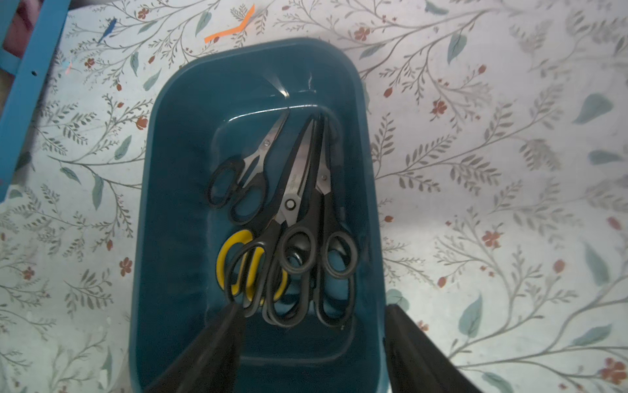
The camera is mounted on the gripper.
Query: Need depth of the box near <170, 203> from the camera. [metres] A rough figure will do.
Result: 0.19 m.
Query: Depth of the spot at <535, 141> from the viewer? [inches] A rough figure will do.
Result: 7 in.
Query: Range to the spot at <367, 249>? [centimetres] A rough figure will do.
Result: 15 cm.
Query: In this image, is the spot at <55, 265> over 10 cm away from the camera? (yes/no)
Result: Yes.
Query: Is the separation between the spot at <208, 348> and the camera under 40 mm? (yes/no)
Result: No.
